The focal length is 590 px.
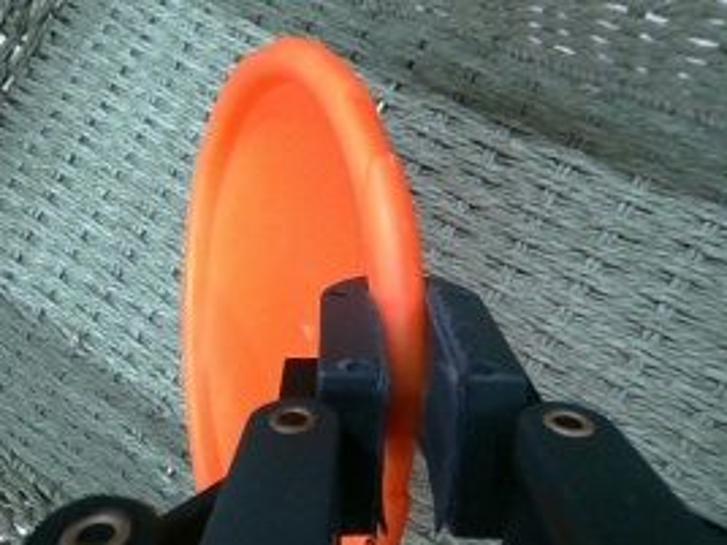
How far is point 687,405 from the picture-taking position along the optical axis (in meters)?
0.196

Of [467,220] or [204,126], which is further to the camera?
[204,126]

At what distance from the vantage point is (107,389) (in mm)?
250

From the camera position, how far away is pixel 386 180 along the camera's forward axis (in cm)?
9.3

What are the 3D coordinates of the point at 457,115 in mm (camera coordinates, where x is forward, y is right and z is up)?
(235, 37, 62)

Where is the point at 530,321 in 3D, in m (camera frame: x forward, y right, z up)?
(0.213, 0.059, -0.017)

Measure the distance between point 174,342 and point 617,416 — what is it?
17.2cm

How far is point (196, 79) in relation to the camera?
0.887 feet

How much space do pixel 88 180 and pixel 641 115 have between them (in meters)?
0.239

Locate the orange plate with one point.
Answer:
(283, 242)

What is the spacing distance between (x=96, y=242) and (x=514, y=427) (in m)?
0.242

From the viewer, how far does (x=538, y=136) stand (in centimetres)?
22.5

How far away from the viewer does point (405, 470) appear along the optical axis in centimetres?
8.8

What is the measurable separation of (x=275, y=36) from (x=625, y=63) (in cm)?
14.5

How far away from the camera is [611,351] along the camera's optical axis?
20.4cm

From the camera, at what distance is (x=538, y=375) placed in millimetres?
208

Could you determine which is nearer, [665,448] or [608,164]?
[665,448]

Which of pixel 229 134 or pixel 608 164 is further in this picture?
pixel 608 164
